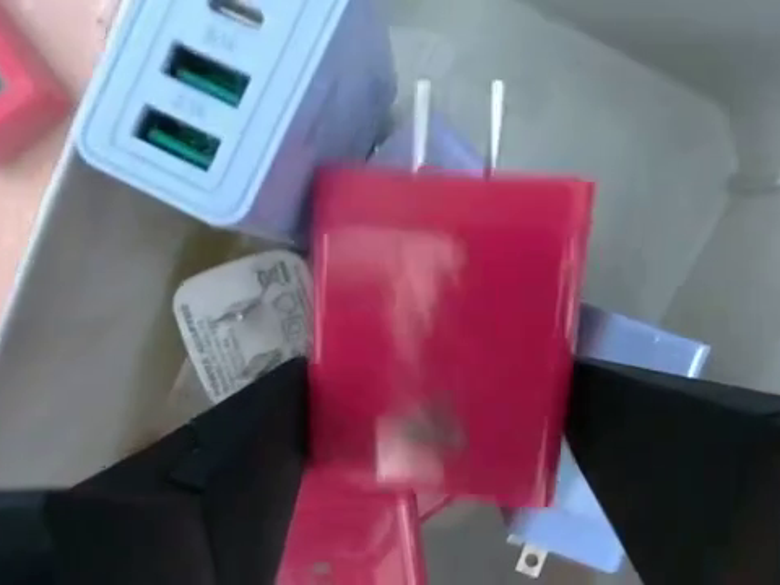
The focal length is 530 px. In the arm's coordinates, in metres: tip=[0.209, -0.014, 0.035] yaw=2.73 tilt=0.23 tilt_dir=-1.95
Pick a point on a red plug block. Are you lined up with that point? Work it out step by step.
Red plug block: pixel (441, 309)
Spot straight below the gripper: (440, 381)
Gap right in the image ≈ -0.002 m
Gap up in the image ≈ 0.019 m
Image right, in the arm's axes = (cos(yaw), sin(yaw)) = (cos(2.73), sin(2.73)) = (-0.916, 0.400)
Image up, in the arm's axes = (-sin(yaw), cos(yaw)) = (-0.400, -0.916)
Move = gap right * image right + gap up * image up = -0.002 * (-0.916, 0.400) + 0.019 * (-0.400, -0.916) = (-0.006, -0.018) m
New position = tip + move = (0.209, -0.014) + (-0.006, -0.018) = (0.203, -0.032) m
Length of the move = sqrt((-0.006)^2 + (-0.018)^2) = 0.019 m
Lined up (within 0.02 m)? 0.019 < 0.02, so yes
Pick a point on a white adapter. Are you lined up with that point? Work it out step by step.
White adapter: pixel (242, 332)
Spot straight below the gripper: (440, 381)
Gap right in the image ≈ -0.042 m
Gap up in the image ≈ 0.010 m
Image right, in the arm's axes = (cos(yaw), sin(yaw)) = (cos(2.73), sin(2.73)) = (-0.916, 0.400)
Image up, in the arm's axes = (-sin(yaw), cos(yaw)) = (-0.400, -0.916)
Move = gap right * image right + gap up * image up = -0.042 * (-0.916, 0.400) + 0.010 * (-0.400, -0.916) = (0.034, -0.026) m
New position = tip + move = (0.209, -0.014) + (0.034, -0.026) = (0.243, -0.040) m
Length of the move = sqrt(0.034^2 + (-0.026)^2) = 0.043 m
Lined up (within 0.02 m)? 0.043 >= 0.02, so no
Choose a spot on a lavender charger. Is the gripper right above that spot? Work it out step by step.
Lavender charger: pixel (238, 114)
Spot straight below the gripper: (440, 381)
Gap right in the image ≈ -0.031 m
Gap up in the image ≈ 0.048 m
Image right, in the arm's axes = (cos(yaw), sin(yaw)) = (cos(2.73), sin(2.73)) = (-0.916, 0.400)
Image up, in the arm's axes = (-sin(yaw), cos(yaw)) = (-0.400, -0.916)
Move = gap right * image right + gap up * image up = -0.031 * (-0.916, 0.400) + 0.048 * (-0.400, -0.916) = (0.009, -0.056) m
New position = tip + move = (0.209, -0.014) + (0.009, -0.056) = (0.218, -0.070) m
Length of the move = sqrt(0.009^2 + (-0.056)^2) = 0.057 m
Lined up (within 0.02 m)? 0.057 >= 0.02, so no
